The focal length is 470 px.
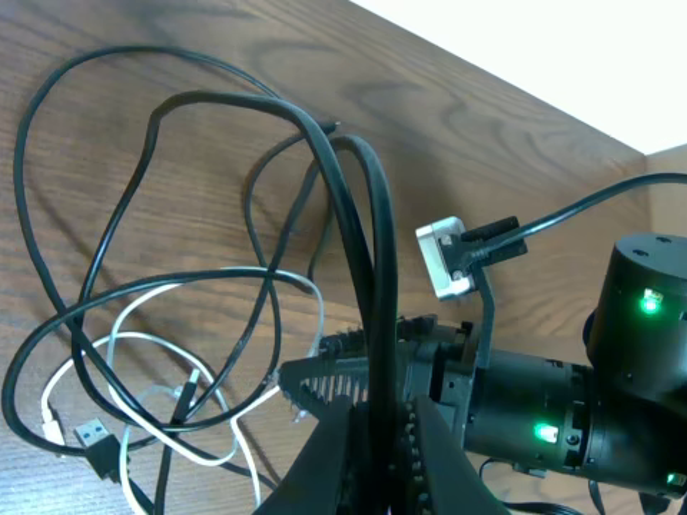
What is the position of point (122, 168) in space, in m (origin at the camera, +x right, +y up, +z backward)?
(-0.160, 0.065, -0.353)

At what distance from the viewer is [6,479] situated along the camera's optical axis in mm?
298

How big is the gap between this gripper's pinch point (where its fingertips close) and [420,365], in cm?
12.0

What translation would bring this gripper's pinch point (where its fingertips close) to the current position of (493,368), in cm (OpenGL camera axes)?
(6.9, -2.3, -13.8)

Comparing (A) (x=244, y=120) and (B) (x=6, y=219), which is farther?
(A) (x=244, y=120)

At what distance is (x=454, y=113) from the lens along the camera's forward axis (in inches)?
22.06

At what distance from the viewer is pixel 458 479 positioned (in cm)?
6.0

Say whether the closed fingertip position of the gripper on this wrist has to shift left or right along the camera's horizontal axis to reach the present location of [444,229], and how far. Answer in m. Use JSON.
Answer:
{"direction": "right", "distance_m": 0.043}

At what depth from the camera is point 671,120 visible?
727mm

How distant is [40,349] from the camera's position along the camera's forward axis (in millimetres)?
314

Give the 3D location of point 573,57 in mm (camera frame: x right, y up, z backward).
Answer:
(297, 258, -574)

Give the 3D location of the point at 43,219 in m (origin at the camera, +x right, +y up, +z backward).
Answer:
(-0.197, 0.025, -0.323)

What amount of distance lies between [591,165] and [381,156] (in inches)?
17.66

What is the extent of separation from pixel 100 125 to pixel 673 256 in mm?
368

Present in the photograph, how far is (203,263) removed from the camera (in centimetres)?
37.7

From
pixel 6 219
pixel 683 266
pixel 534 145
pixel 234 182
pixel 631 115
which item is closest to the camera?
pixel 683 266

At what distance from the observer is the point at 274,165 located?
41.9cm

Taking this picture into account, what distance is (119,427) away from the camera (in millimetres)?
333

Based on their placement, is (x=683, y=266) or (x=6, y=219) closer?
(x=683, y=266)

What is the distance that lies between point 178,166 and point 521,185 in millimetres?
447

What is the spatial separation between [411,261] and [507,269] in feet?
0.537

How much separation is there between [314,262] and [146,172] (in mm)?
154

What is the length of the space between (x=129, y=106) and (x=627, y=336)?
14.20 inches

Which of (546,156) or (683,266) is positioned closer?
(683,266)

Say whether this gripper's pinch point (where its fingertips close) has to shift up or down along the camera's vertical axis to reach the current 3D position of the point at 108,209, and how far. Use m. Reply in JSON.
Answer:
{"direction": "up", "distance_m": 0.068}

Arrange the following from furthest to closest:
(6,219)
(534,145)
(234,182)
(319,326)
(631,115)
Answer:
(631,115)
(534,145)
(319,326)
(234,182)
(6,219)

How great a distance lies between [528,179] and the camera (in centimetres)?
63.2
